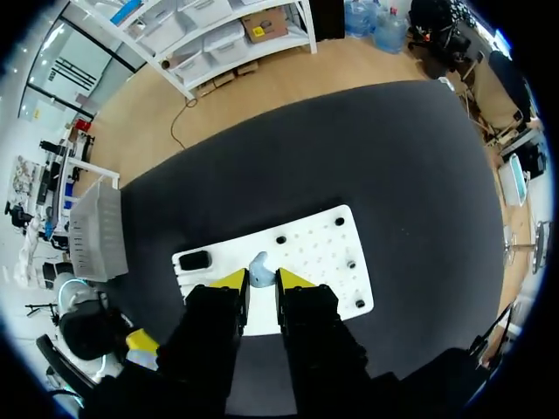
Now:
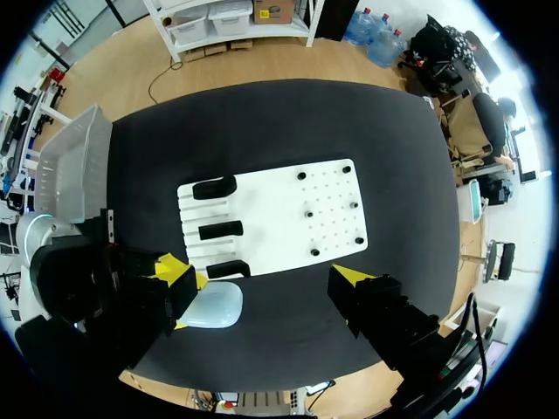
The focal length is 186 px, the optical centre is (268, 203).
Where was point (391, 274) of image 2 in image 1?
[408, 329]
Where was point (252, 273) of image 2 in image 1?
[245, 334]
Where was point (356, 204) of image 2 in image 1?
[354, 263]
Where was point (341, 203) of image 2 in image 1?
[336, 264]
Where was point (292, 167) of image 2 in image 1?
[273, 229]
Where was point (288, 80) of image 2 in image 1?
[262, 117]
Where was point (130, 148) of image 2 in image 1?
[135, 216]
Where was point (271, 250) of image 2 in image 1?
[258, 315]
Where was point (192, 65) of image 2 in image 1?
[206, 100]
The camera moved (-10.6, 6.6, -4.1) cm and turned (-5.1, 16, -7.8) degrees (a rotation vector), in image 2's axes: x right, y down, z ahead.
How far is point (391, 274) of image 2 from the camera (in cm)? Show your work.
Same point in image 1: (408, 329)
Lens distortion: too large to triangulate
Estimated depth ≈ 28.6 cm
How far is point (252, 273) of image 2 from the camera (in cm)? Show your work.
Same point in image 1: (245, 334)
Lens distortion: too large to triangulate
Estimated depth ≈ 27.1 cm
